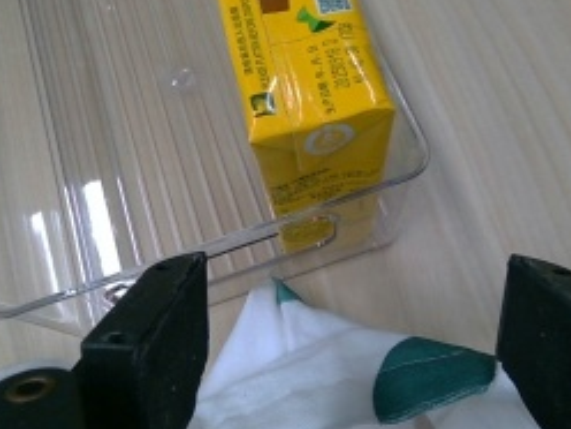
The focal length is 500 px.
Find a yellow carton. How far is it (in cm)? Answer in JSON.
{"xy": [318, 104], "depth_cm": 13.2}
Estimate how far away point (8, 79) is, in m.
0.280
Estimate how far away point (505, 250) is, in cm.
23.9
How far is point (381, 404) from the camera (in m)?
0.151
